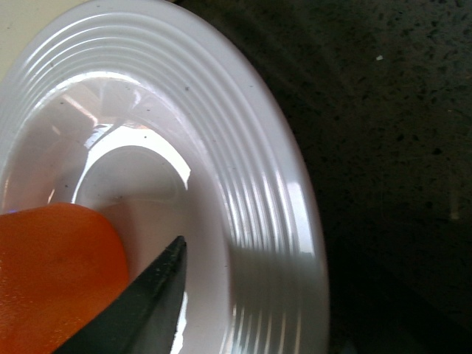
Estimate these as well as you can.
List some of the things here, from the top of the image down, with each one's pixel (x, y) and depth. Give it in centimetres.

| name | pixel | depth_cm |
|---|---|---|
| white ridged plate | [140, 113] | 12.7 |
| orange object | [62, 265] | 11.3 |

